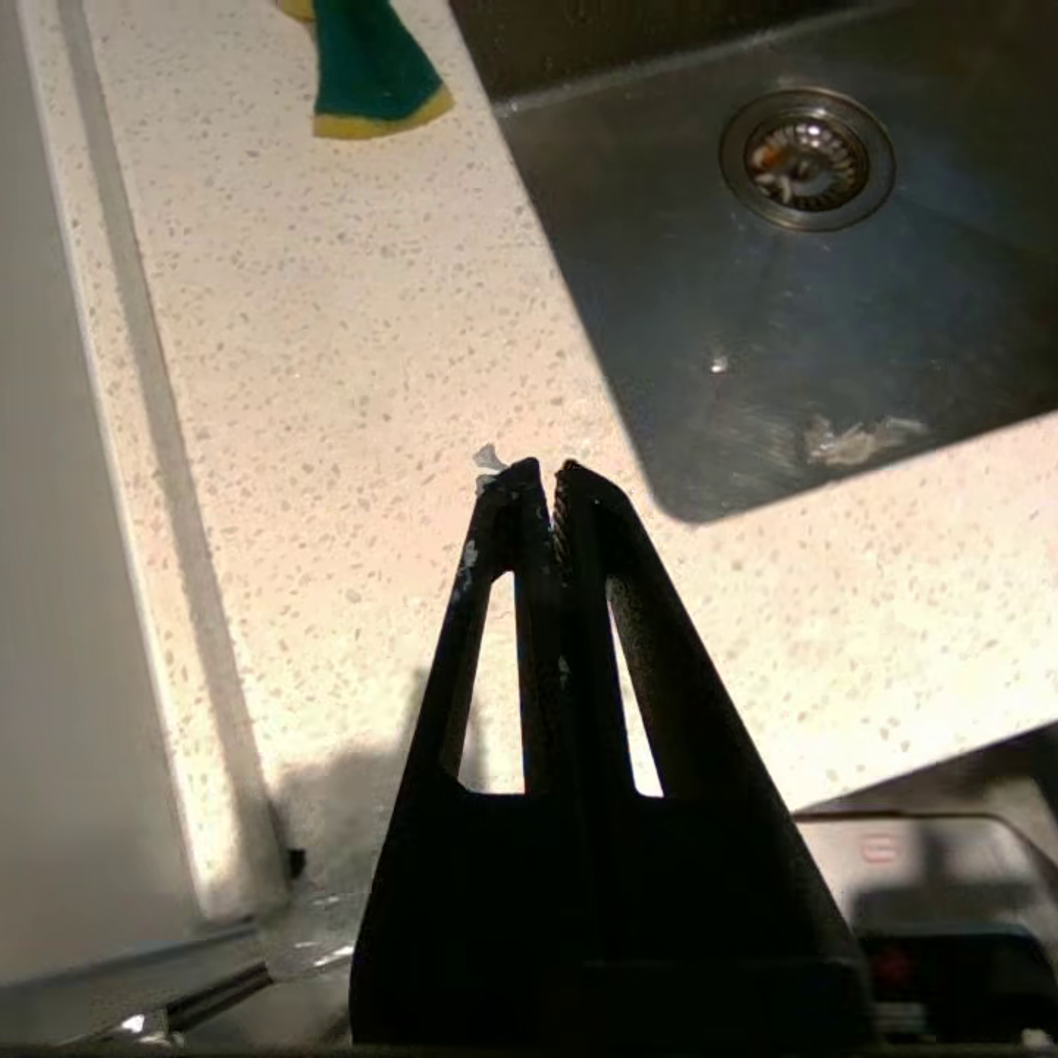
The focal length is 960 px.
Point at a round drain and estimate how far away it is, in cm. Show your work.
Position in the image: (808, 163)
Edge pixels: (720, 160), (892, 160)
Apparent span = 892 − 720 = 172 px
Physical span ≈ 11.5 cm
Depth = focal length × physical span ÷ apparent span = 960 × 11.5 ÷ 172 = 64.2 cm
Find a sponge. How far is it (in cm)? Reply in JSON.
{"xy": [384, 93], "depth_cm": 37.9}
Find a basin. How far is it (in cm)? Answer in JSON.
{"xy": [919, 218], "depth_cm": 62.6}
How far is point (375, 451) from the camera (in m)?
0.330
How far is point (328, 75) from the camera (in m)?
0.380
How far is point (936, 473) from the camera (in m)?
0.327
